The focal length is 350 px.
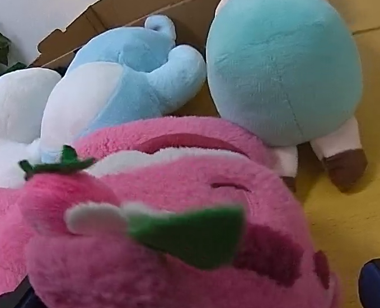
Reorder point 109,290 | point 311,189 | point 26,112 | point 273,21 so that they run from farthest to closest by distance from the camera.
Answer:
point 26,112 > point 311,189 > point 273,21 > point 109,290

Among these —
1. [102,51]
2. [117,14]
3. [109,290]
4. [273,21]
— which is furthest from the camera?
[117,14]

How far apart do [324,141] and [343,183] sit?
26mm

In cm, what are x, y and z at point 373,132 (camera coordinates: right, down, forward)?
(12.0, -1.5, 20.3)

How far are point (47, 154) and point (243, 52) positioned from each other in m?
0.183

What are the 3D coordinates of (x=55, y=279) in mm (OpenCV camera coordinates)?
(-30, 28, 69)

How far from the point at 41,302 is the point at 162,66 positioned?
8.65 inches

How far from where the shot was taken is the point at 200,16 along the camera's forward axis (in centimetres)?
33.6

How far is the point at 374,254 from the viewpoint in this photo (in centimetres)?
14.7

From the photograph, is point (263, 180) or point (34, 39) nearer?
point (263, 180)

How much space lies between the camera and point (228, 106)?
0.187m

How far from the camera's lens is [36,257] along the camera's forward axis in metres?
0.070

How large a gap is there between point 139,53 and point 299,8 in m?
0.163

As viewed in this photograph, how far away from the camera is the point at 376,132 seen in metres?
0.202

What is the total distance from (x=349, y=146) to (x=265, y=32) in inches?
3.12

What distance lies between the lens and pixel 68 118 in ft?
0.814

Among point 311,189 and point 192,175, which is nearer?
point 192,175

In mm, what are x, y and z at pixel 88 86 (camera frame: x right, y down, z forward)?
(-77, -51, 249)

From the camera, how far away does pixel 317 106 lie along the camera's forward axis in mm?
170

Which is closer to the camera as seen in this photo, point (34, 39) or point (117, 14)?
point (117, 14)

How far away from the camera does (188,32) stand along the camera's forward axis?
1.156ft

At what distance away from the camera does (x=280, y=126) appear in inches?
7.13
